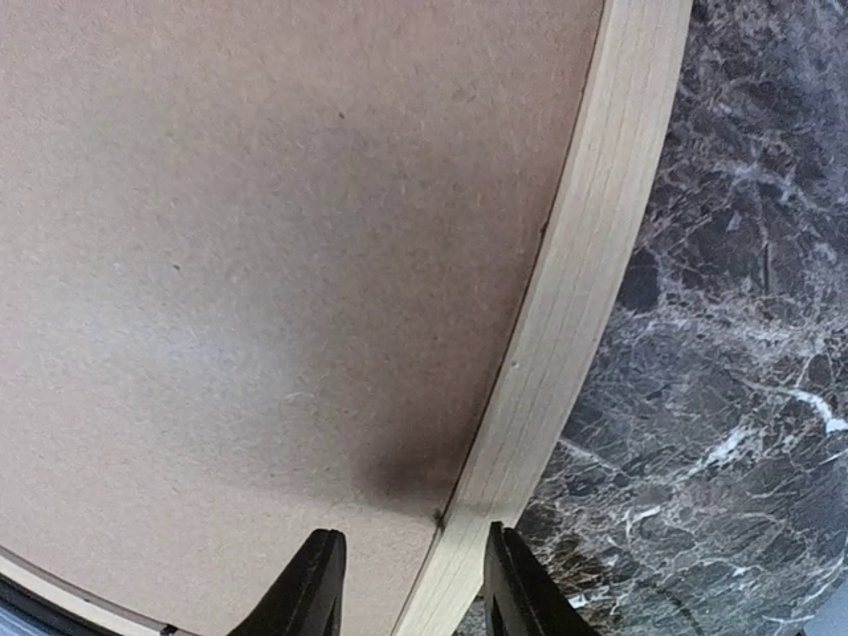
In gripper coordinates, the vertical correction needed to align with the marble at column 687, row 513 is 41 millimeters down.
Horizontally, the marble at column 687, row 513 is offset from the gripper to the right.
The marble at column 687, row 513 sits 142 millimeters from the camera.
